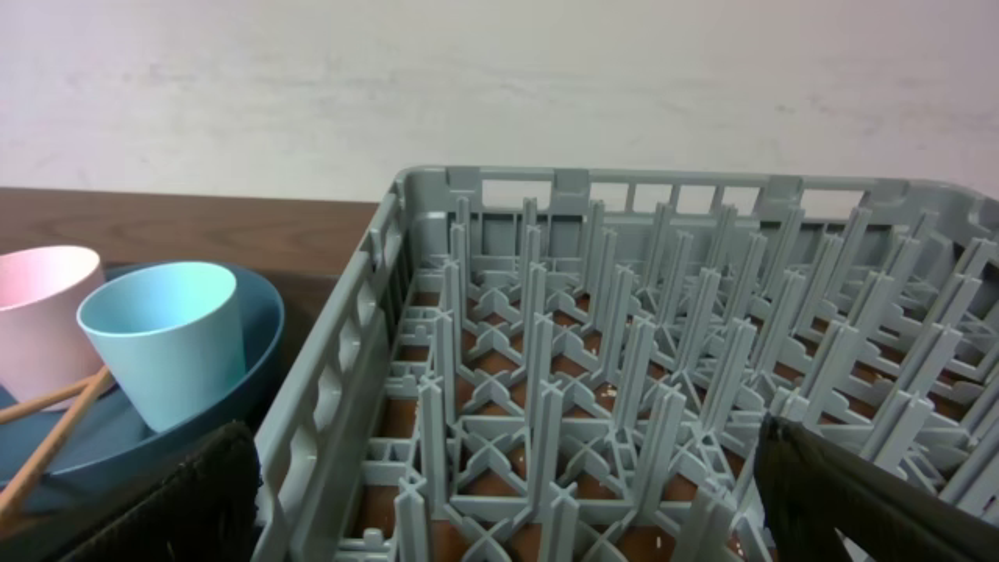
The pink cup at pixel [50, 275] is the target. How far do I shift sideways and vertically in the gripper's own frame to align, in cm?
left by 27.5 and down by 5.5
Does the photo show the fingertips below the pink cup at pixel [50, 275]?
yes
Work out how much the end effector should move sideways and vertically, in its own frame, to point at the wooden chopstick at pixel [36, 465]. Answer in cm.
left by 19.8 and down by 9.2
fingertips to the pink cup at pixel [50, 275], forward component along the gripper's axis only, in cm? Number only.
20.8
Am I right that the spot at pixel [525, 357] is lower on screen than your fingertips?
no
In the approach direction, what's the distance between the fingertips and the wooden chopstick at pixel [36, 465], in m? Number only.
0.091
